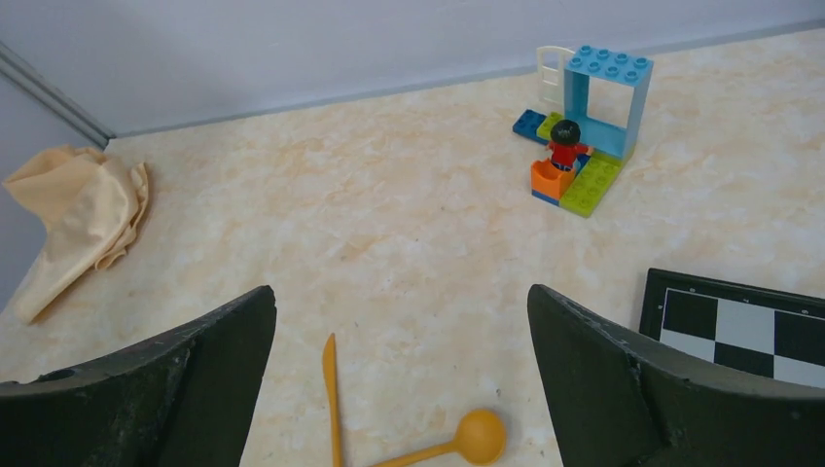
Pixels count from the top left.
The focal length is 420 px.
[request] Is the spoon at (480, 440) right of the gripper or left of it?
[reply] I'm going with right.
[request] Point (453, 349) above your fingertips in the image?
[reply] No.
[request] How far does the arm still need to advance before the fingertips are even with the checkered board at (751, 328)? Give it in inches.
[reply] Around 2.6 inches forward.
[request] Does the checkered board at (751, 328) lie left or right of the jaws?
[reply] Right, that's it.
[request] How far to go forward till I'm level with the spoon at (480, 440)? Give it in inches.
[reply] 0.4 inches ahead.
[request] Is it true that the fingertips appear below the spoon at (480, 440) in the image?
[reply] No.
